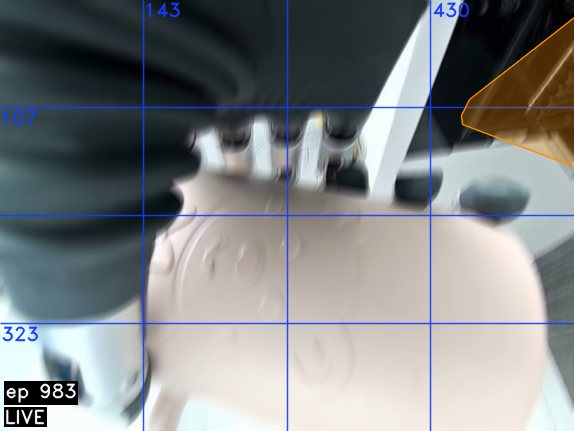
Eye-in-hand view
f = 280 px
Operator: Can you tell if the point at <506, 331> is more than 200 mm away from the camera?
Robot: no
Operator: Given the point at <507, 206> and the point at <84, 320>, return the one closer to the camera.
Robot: point at <84, 320>
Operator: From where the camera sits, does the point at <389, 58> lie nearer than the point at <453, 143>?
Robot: yes
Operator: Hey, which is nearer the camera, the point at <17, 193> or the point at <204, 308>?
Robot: point at <17, 193>
